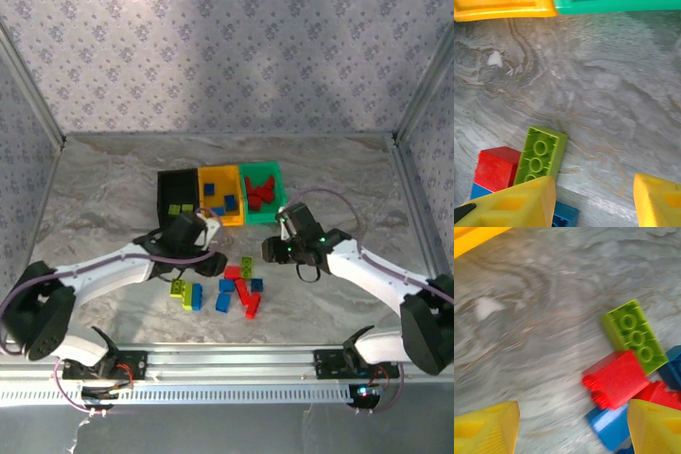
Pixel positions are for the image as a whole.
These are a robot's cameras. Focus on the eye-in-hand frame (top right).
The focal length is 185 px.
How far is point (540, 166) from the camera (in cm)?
16.4
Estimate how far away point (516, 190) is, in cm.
7.4
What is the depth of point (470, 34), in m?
0.22
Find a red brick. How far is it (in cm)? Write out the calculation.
Position in the image: (495, 168)
Edge pixels: (490, 190), (501, 146)
Apparent span = sqrt((501 - 490)^2 + (190 - 146)^2) = 45 px
Real span: about 4.2 cm
Depth = focal length * real span / apparent span = 185 * 4.2 / 45 = 17.3 cm
